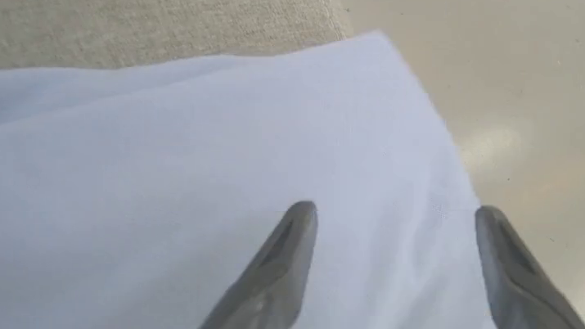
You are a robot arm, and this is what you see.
* **depth reading for pixel (473, 97):** 39.7 centimeters
* **pixel (576, 113) ↔ pixel (561, 145) distance:** 4.9 centimeters
* **pixel (561, 145) depth estimate:** 40.5 centimeters
* **pixel (526, 6) range from camera:** 42.8 centimeters
* **pixel (466, 7) distance from pixel (473, 97):** 10.9 centimeters
* **lens-to-pixel (466, 7) distance:** 42.4 centimeters
